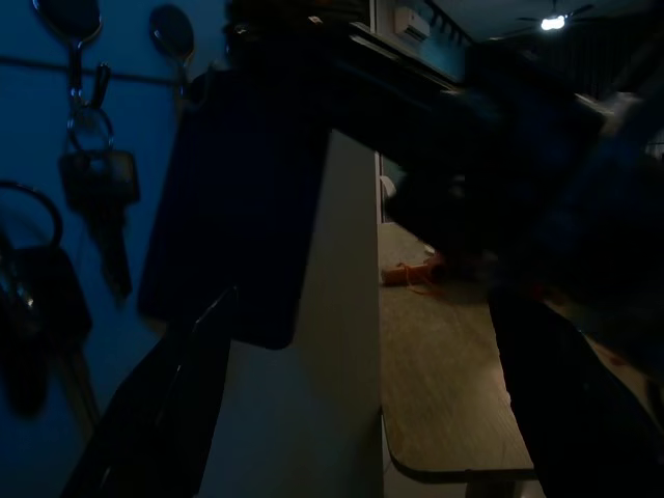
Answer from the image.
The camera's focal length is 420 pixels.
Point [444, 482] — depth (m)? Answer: 0.333 meters
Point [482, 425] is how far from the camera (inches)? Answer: 14.8 inches
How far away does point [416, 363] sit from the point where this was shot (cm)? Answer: 48.7 centimeters
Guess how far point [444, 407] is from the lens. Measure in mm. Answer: 407 millimeters
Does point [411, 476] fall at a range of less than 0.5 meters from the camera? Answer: yes
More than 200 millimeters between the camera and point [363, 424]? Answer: yes
